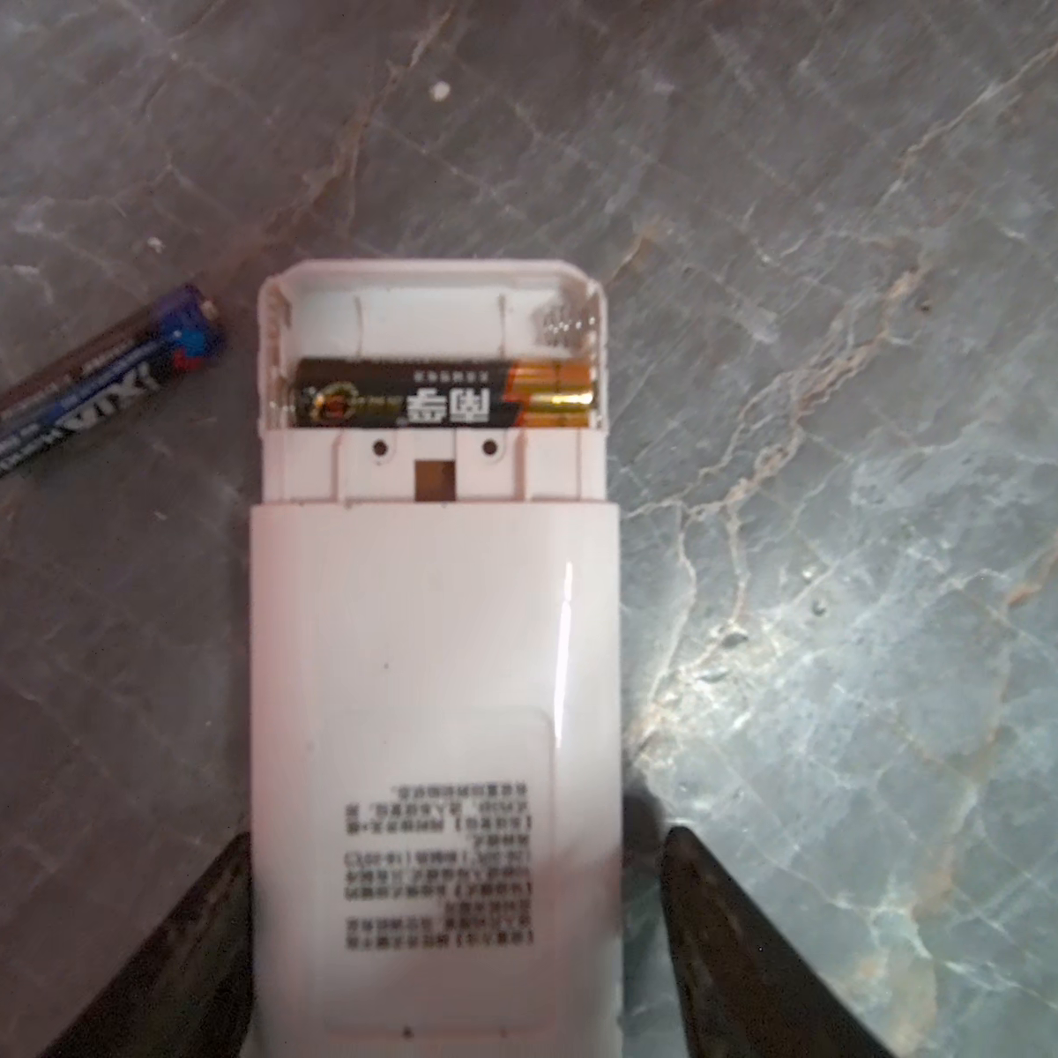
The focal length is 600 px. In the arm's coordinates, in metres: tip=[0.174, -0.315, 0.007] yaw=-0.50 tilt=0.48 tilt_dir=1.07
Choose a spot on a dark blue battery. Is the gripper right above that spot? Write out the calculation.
Dark blue battery: at (93, 384)
Spot straight below the gripper: (459, 870)
Error right in the picture ≈ -0.055 m
Error up in the picture ≈ 0.071 m
Picture right, in the arm's axes = (cos(yaw), sin(yaw)) = (cos(-0.50), sin(-0.50)) = (0.878, -0.479)
Picture up, in the arm's axes = (-sin(yaw), cos(yaw)) = (0.479, 0.878)
Move = error right * picture right + error up * picture up = -0.055 * (0.878, -0.479) + 0.071 * (0.479, 0.878) = (-0.014, 0.089) m
Target = tip + move = (0.174, -0.315) + (-0.014, 0.089) = (0.160, -0.226) m
Length of the move = sqrt((-0.014)^2 + 0.089^2) = 0.090 m
Lined up (within 0.02 m)? 0.090 >= 0.02, so no
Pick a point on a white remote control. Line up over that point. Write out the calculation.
White remote control: at (436, 642)
Spot straight below the gripper: (459, 870)
Error right in the picture ≈ -0.003 m
Error up in the picture ≈ 0.036 m
Picture right, in the arm's axes = (cos(yaw), sin(yaw)) = (cos(-0.50), sin(-0.50)) = (0.878, -0.479)
Picture up, in the arm's axes = (-sin(yaw), cos(yaw)) = (0.479, 0.878)
Move = error right * picture right + error up * picture up = -0.003 * (0.878, -0.479) + 0.036 * (0.479, 0.878) = (0.015, 0.033) m
Target = tip + move = (0.174, -0.315) + (0.015, 0.033) = (0.189, -0.282) m
Length of the move = sqrt(0.015^2 + 0.033^2) = 0.036 m
Lined up before moving (within 0.02 m)? 0.036 >= 0.02, so no
